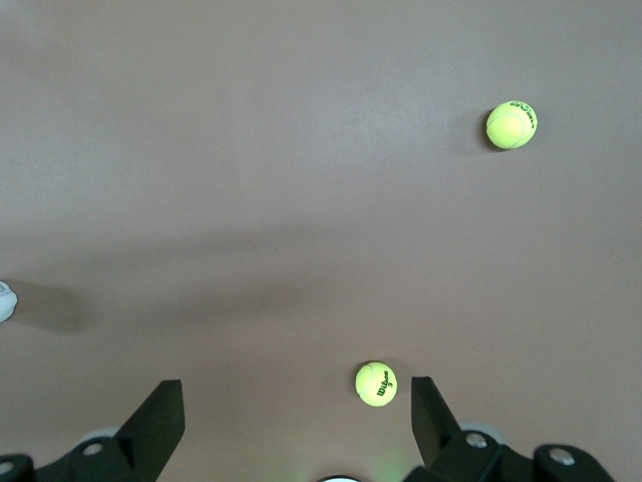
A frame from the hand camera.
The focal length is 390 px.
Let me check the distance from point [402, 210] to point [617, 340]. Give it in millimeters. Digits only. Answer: 435
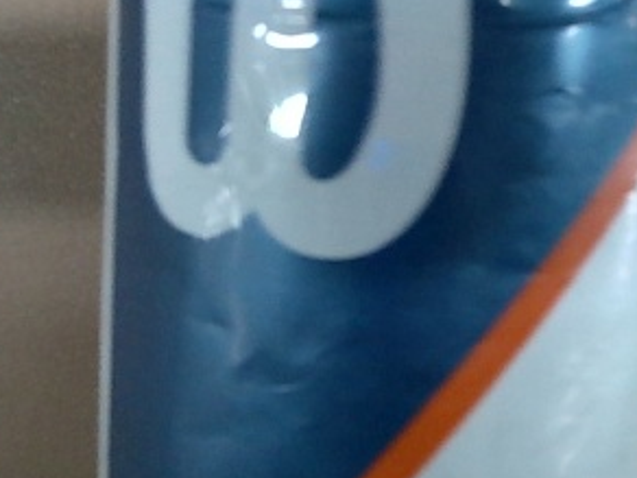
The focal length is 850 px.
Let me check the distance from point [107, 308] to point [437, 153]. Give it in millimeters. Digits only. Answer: 45
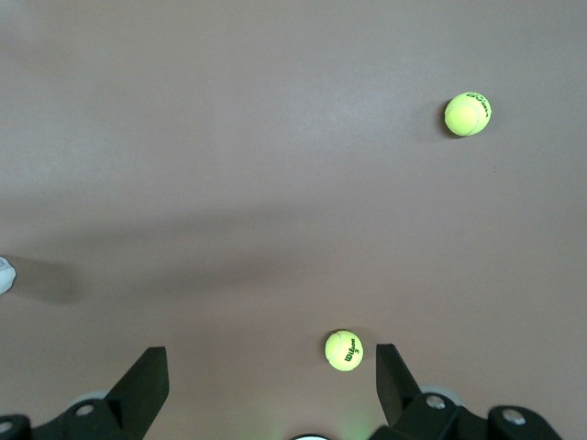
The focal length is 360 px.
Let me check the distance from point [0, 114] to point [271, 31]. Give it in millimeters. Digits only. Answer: 478
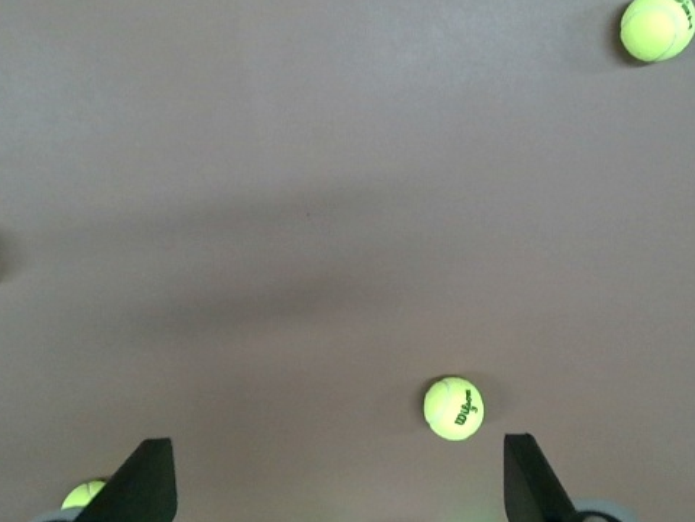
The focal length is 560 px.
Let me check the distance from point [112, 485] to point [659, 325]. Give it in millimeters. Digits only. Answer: 650
